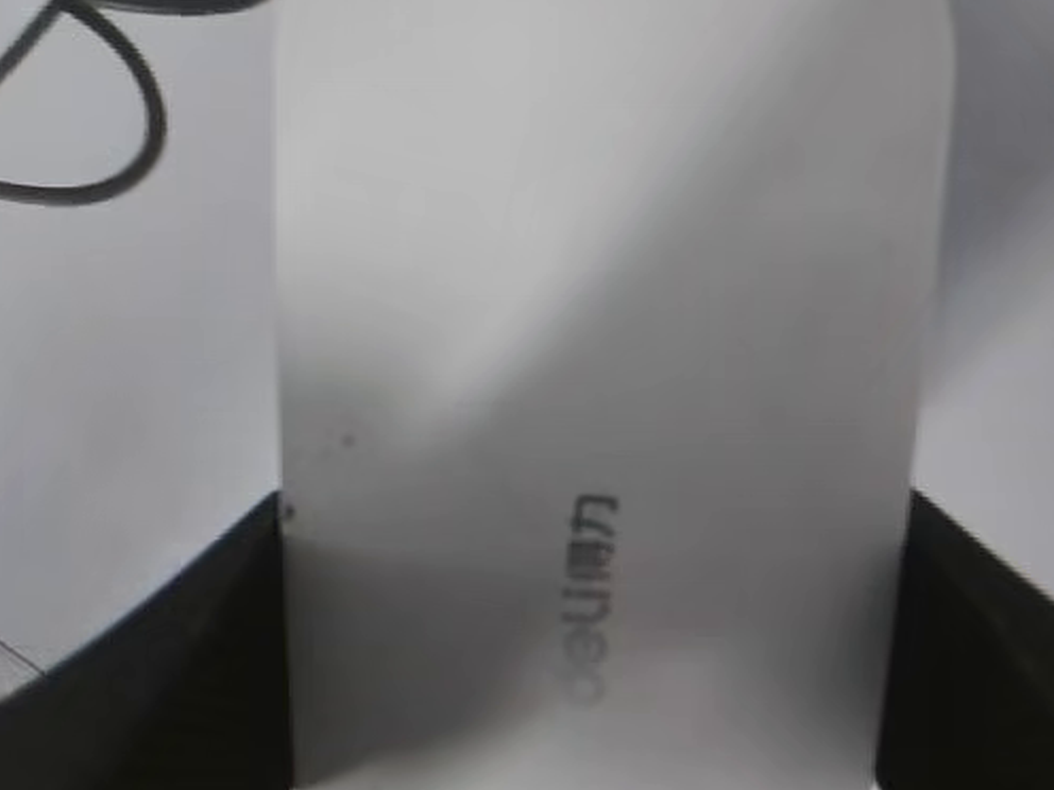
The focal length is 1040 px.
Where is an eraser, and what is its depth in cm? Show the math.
Location: (610, 289)
Edges: (281, 382), (919, 382)
Apparent size = 919 − 281 = 638 px
Physical size ≈ 6.1 cm
Depth = focal length × physical size ÷ apparent size = 1040 × 6.1 ÷ 638 = 9.9 cm
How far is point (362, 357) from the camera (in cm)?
9.8
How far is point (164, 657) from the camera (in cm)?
8.3
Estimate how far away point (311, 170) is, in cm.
9.5
